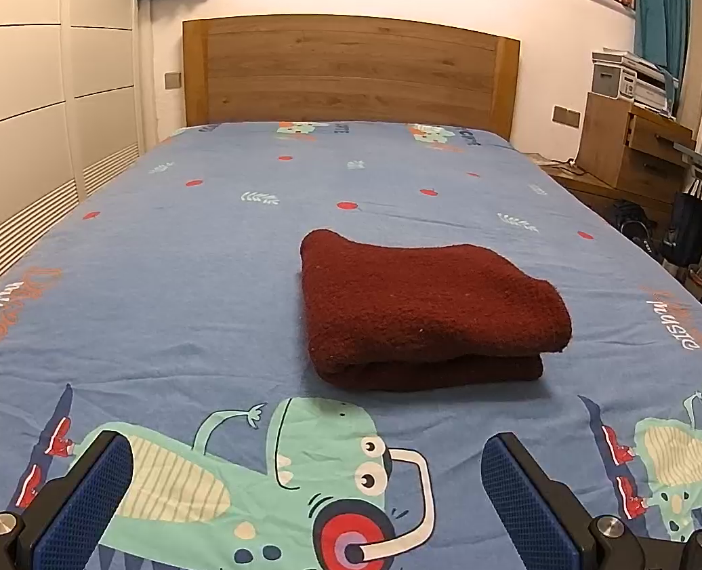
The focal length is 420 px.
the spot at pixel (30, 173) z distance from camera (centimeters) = 97.5
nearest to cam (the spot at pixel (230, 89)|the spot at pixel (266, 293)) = spot at pixel (266, 293)
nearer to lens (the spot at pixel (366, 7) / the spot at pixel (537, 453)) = spot at pixel (537, 453)
